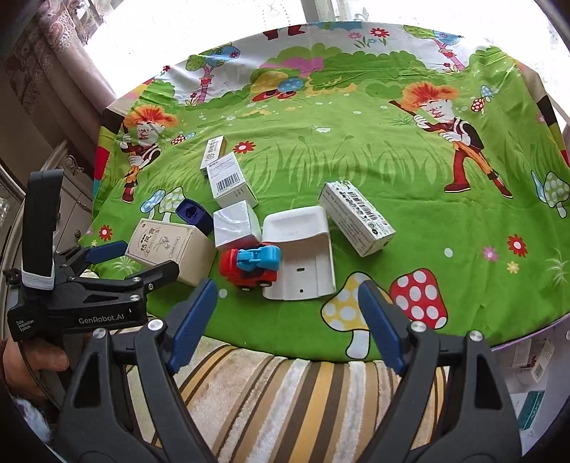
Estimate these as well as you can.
What's the distance from my viewpoint to the point at (177, 265)? Reply in plain English.
6.6 inches from the camera.
What is the direct line distance between the point at (179, 262) and the point at (117, 156)? Reply in plain English.
About 14.6 inches, straight-line.
quick q: the point at (253, 108) farther from cam than the point at (179, 262)? Return a boolean.
True
So is the point at (215, 95) further from the camera than 8.4 inches, would you say? Return a boolean.
True
What is the distance between the camera and the point at (416, 216)? Reply in plain English.
7.8 inches, roughly.
The point at (416, 216) and the point at (253, 108): distance? Reply in plain English.
The distance is about 14.3 inches.
